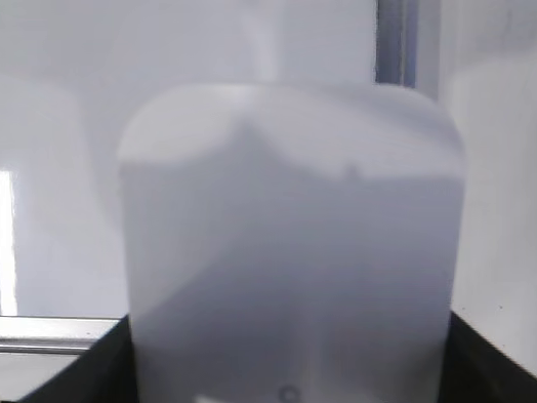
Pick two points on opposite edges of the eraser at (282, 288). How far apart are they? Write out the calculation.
True size ≈ 6.2 cm
Opposite edges: (129, 288), (451, 288)
Size in pixels = 451 − 129 = 322 px
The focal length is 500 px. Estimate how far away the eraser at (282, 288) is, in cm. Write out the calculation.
Distance from the camera = focal length × true size ÷ size in pixels = 500 × 6.2 ÷ 322 = 9.6 cm
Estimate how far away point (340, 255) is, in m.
0.094
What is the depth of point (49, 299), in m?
0.261
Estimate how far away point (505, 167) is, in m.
0.241
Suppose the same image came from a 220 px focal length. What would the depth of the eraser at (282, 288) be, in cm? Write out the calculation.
Distance from the camera = focal length × true size ÷ size in pixels = 220 × 6.2 ÷ 322 = 4.2 cm
